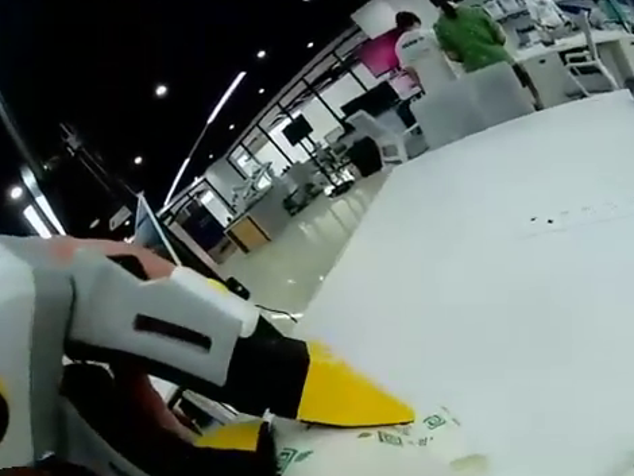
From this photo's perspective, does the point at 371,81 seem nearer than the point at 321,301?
No

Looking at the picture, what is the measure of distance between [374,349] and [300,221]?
177.04 inches

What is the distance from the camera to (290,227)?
4.962 meters

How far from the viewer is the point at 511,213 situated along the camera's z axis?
40.8 centimetres

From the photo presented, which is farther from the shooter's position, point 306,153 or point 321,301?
point 306,153

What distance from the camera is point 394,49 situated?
218.5 centimetres

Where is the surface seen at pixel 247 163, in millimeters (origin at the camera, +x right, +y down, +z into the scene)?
(-1384, -1552, 5540)

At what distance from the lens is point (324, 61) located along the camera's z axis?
4.689 meters

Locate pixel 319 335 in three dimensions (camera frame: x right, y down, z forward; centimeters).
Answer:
(0.5, 18.0, 50.2)

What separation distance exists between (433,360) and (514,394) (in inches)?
4.66

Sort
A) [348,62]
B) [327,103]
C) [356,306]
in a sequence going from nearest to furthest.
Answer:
[356,306]
[348,62]
[327,103]

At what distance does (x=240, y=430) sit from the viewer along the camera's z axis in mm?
84

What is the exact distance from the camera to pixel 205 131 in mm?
4946

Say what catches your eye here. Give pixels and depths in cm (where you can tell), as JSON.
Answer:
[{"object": "white paper cup", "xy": [386, 471], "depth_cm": 5.6}, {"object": "white table", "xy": [561, 302]}]

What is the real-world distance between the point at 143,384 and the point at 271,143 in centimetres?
582.2

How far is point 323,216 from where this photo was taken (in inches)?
163.58

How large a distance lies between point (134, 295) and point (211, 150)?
627.6 centimetres

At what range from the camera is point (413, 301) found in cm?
41.5
